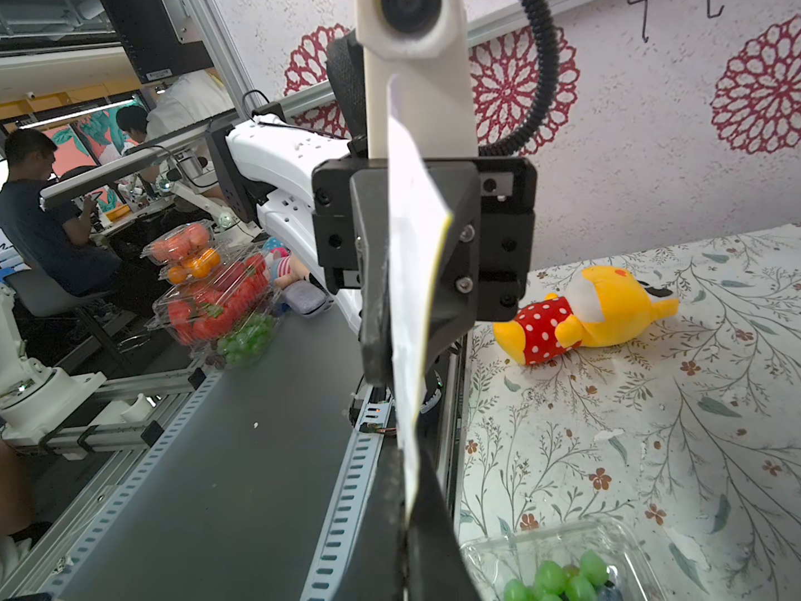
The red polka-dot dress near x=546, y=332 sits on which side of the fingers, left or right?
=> right
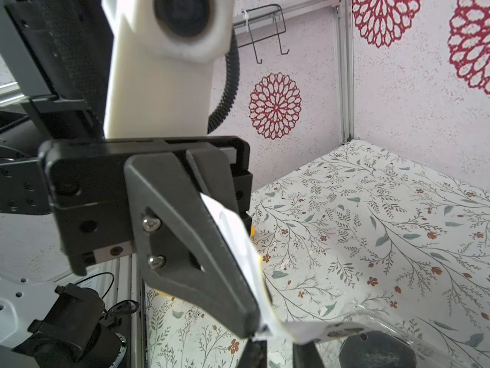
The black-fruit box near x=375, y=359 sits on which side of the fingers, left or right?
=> right
